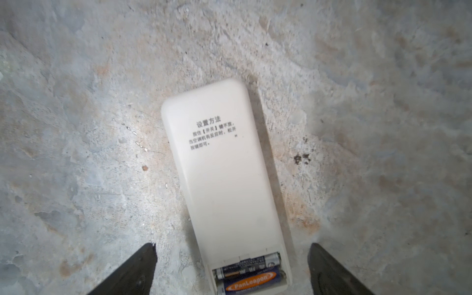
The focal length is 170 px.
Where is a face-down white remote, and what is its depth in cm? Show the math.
Location: (219, 179)
Opposite edges: (186, 204), (269, 181)
Apparent size = sqrt((269 - 186)**2 + (204 - 181)**2) = 86 px
True size ~ 5.2 cm
Depth = focal length * true size / apparent size = 170 * 5.2 / 86 = 10.3 cm
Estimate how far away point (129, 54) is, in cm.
11.3
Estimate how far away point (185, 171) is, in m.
0.101
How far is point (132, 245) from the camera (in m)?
0.122
